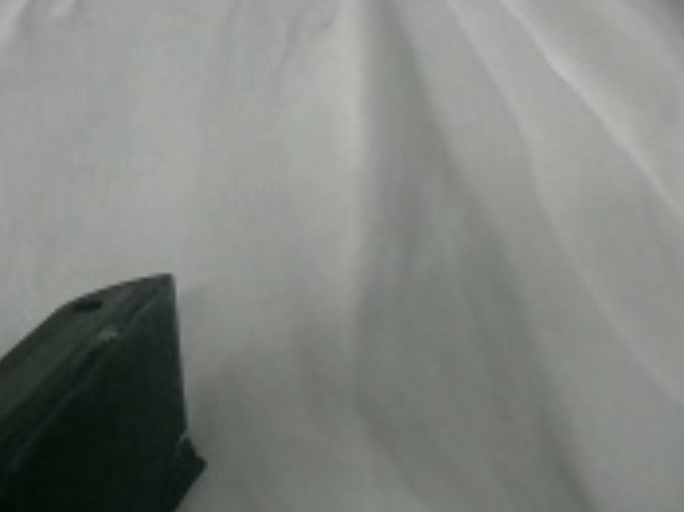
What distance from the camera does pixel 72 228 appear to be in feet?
0.531

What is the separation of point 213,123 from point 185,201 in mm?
18

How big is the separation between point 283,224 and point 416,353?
36 mm

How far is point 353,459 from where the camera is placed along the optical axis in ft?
0.399

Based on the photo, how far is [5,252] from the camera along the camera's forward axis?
16.1cm

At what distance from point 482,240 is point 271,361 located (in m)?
0.041

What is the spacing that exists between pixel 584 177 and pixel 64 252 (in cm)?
9.5

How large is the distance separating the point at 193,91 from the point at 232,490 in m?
0.089

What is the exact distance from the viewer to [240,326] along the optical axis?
144 mm

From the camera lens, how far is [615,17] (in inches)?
6.83

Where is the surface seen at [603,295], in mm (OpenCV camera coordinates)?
(45, 7, 142)

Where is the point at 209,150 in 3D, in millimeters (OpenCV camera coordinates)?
(-25, -20, 168)

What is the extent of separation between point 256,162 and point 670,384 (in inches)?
3.37

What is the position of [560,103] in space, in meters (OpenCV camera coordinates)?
(0.042, -0.029, 0.162)

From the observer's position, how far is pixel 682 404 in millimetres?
120

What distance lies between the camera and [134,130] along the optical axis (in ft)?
0.564

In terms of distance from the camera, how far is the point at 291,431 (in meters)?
0.126

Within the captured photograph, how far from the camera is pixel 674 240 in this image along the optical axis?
0.146 meters
